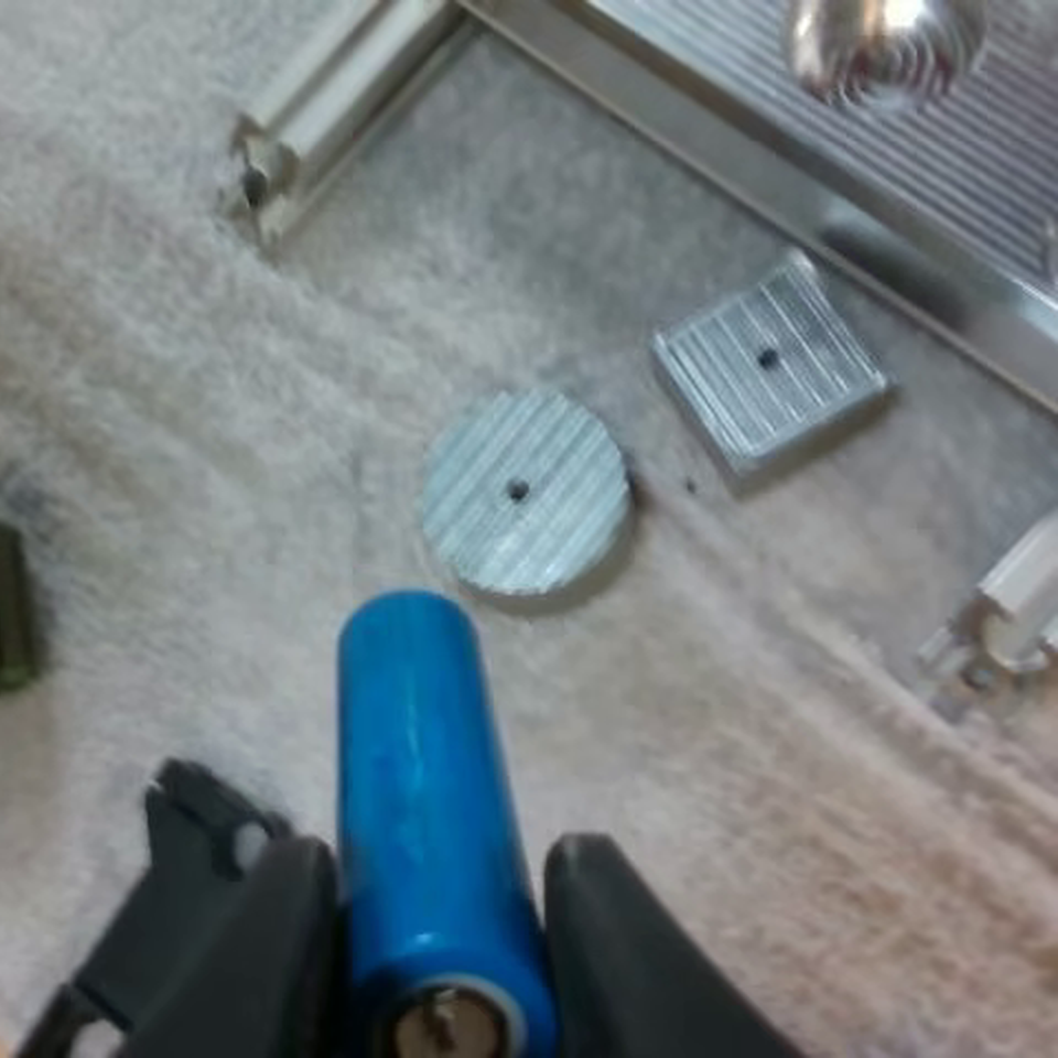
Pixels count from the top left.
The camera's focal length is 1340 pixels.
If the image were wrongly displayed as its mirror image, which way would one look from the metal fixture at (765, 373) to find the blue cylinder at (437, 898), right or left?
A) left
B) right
B)
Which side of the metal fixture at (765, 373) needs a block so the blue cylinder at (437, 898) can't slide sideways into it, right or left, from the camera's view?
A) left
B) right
A)
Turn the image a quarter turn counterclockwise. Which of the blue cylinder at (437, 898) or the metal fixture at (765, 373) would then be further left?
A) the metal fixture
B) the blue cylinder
A)
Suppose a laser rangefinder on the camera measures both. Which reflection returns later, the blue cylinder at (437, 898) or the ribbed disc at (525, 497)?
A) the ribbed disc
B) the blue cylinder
A)
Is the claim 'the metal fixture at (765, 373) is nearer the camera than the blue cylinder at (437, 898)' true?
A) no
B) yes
A)
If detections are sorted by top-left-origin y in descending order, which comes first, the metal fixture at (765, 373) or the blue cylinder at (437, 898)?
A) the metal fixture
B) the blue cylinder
B)
